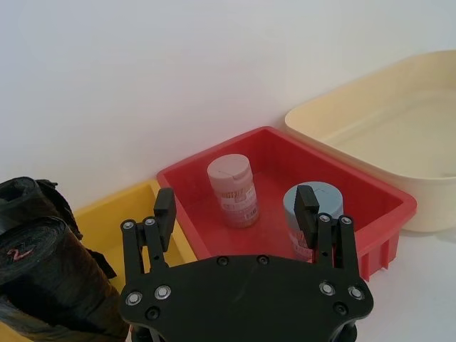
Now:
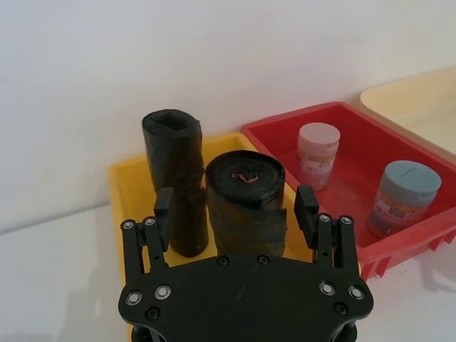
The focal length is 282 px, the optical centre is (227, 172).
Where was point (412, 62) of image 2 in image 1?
[336, 73]
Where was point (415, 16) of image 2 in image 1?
[320, 29]
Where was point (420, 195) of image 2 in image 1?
hidden
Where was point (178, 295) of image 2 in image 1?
on the gripper
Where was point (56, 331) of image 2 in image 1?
out of view
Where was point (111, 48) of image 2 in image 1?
out of view
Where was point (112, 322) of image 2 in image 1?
out of view
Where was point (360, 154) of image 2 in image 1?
[292, 178]
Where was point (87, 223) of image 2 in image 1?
out of view
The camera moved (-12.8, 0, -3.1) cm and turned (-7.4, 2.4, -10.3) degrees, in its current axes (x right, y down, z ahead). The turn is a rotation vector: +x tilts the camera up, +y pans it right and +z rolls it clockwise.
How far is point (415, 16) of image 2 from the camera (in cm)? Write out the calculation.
In image 1: (320, 29)
Lens distortion: small
Corrected for the turn = (320, 29) rotated by (7.4, -2.4, 10.3) degrees = (342, 2)
Disparity in x = 342 - 415 = -73 px
Pixels from centre = 342 - 227 = 115 px
Depth = (focal length * move right - pixels from centre * move ahead) / disparity = (282 * (-12.8) - 115 * (-3.1)) / (-73) = (-3609.6 - (-356.5)) / (-73) = -3253.1 / (-73) = 44.6 cm
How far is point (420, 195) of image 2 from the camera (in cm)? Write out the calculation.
In image 1: hidden, so can't triangulate
Estimated depth ≈ 27.1 cm
